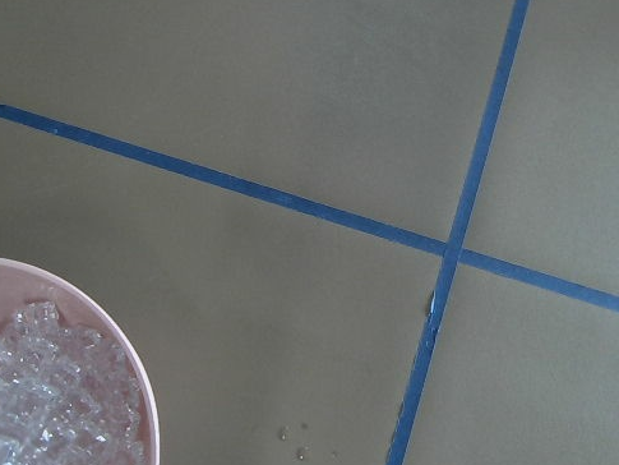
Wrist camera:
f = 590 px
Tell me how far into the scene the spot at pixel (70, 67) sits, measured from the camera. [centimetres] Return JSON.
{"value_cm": 41.9}

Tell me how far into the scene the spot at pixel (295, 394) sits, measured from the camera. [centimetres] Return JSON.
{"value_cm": 39.0}

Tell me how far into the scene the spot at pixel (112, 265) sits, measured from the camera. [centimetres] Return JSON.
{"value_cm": 39.8}

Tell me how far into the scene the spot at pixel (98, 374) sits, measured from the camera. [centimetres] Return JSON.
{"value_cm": 34.9}

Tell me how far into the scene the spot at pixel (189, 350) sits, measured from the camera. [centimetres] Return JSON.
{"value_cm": 39.1}

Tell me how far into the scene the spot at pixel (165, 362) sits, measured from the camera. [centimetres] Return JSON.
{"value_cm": 38.9}

